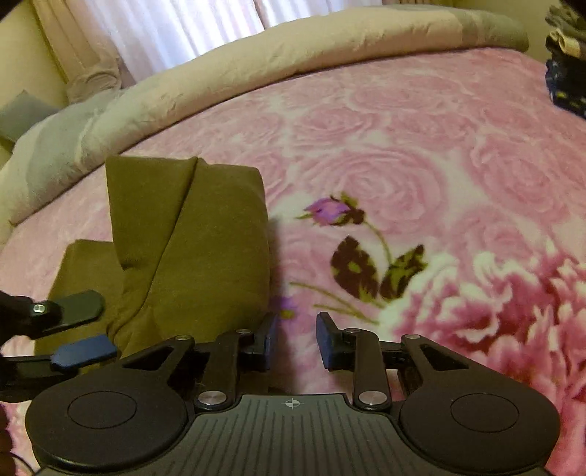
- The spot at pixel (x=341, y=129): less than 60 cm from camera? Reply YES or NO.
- YES
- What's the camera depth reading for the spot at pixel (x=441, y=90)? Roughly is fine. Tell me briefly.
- Estimated at 34 cm.
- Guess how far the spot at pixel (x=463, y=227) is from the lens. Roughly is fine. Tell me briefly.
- Roughly 18 cm.
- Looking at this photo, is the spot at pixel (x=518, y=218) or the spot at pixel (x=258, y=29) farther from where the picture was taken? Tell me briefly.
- The spot at pixel (x=258, y=29), by depth.
